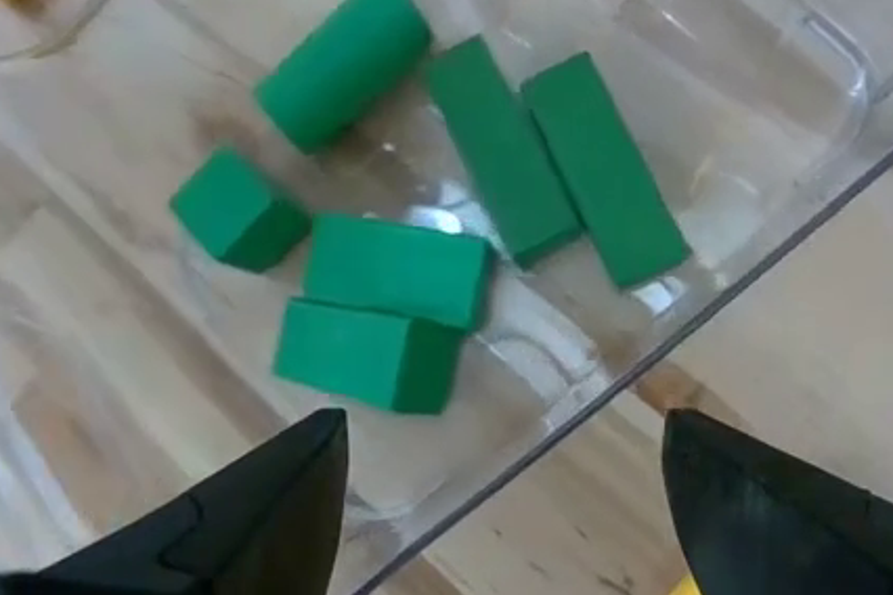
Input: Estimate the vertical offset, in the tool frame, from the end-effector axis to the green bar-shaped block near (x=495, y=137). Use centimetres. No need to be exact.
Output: up: 4 cm
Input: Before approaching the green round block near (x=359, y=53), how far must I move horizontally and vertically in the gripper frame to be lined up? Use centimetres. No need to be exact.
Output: left: 4 cm / up: 6 cm
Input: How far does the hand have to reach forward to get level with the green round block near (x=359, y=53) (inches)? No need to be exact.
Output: 6 in
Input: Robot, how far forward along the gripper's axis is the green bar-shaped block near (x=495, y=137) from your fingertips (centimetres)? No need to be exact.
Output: 13 cm
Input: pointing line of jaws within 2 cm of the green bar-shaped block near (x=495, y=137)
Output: no
